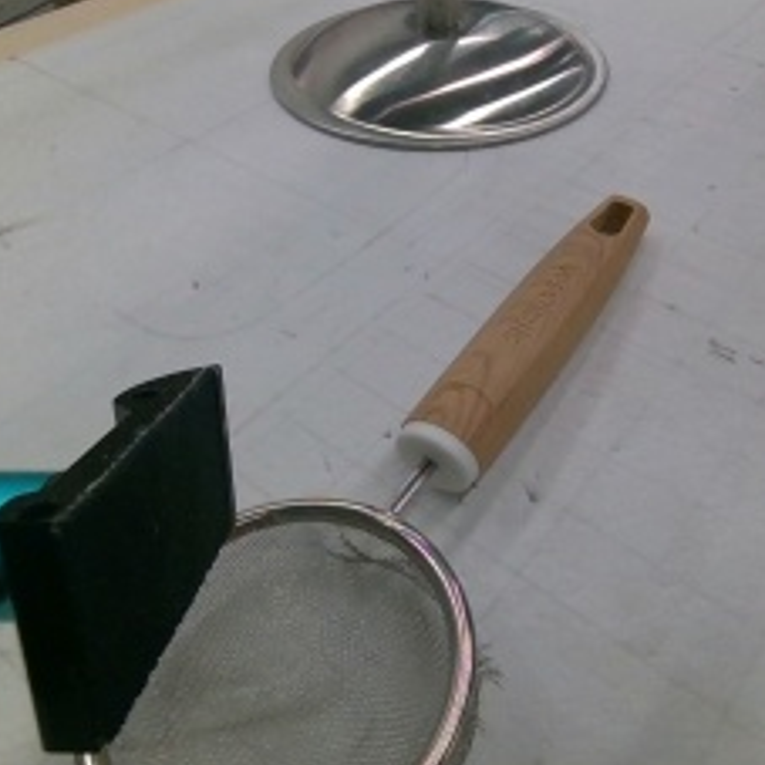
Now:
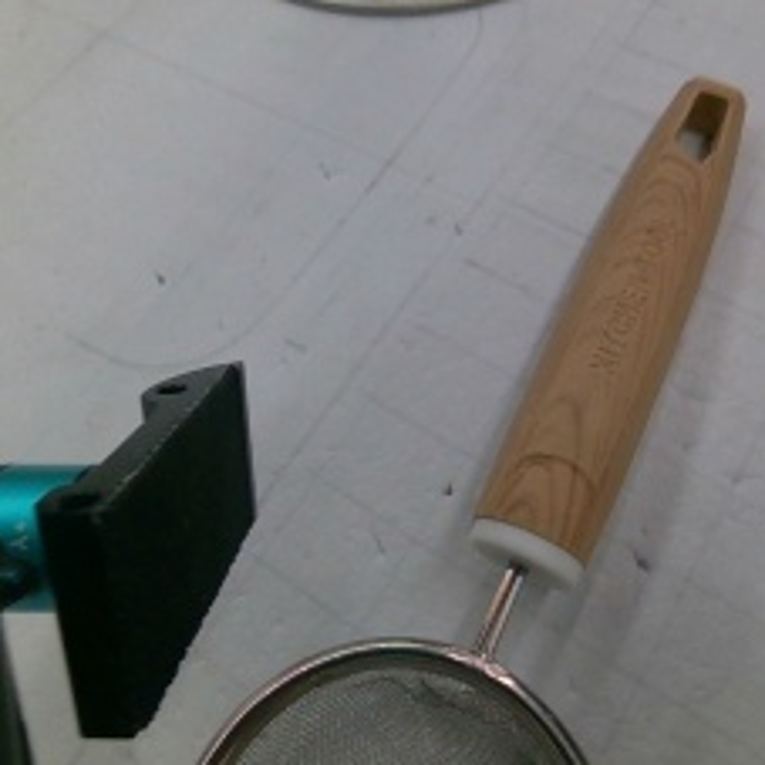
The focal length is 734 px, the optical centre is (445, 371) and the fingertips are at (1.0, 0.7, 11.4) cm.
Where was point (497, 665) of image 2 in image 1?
[399, 519]
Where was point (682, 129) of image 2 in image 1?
[597, 220]
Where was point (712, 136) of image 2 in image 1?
[620, 228]
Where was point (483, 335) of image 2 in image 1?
[432, 340]
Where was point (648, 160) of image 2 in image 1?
[569, 233]
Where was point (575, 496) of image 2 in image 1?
[478, 411]
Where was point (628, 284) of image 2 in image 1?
[539, 295]
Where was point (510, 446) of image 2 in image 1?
[435, 386]
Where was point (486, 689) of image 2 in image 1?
[390, 538]
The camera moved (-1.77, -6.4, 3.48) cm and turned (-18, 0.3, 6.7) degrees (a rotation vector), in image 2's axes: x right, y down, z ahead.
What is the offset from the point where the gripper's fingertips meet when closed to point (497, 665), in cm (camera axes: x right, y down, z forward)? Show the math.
In image 1: (399, 519)
Lens distortion: small
Without the rotation = (399, 519) rotated by (18, -0.3, -6.7) degrees = (400, 291)
Shift in y = 291 - 665 = -374 px
Pixels from centre = 291 - 371 = -80 px
Depth = (focal length * move down - pixels from centre * move ahead) / shift = (734 * (-6.4) - (-80) * 3.48) / (-374) = (-4697.6 - (-278.4)) / (-374) = -4419.2 / (-374) = 11.8 cm
Right of the camera = (x - centre x) * depth / focal length = (497 - 445) * 11.8 / 734 = 0.8 cm
Down from the camera = (y - centre y) * depth / focal length = (665 - 371) * 11.8 / 734 = 4.7 cm
From the fingertips = (right, down, depth) - fingertips = (0.8, 4.7, 11.8) - (1.0, 0.7, 11.4) = (-0.2, 4.0, 0.4) cm
Between the fingers? no
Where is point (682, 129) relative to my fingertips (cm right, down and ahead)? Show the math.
In image 1: (597, 220)
Lens distortion: small
Without the rotation = (597, 220) rotated by (18, -0.3, -6.7) degrees = (577, -65)
Shift in y = -65 - 129 = -194 px
Pixels from centre = -65 - 371 = -436 px
Depth = (focal length * move down - pixels from centre * move ahead) / shift = (734 * (-6.4) - (-436) * 3.48) / (-194) = (-4697.6 - (-1517.28)) / (-194) = -3180.32 / (-194) = 16.4 cm
Right of the camera = (x - centre x) * depth / focal length = (682 - 445) * 16.4 / 734 = 5.3 cm
Down from the camera = (y - centre y) * depth / focal length = (129 - 371) * 16.4 / 734 = -5.4 cm
From the fingertips = (right, down, depth) - fingertips = (5.3, -5.4, 16.4) - (1.0, 0.7, 11.4) = (4.3, -6.1, 5.0) cm
Between the fingers? no
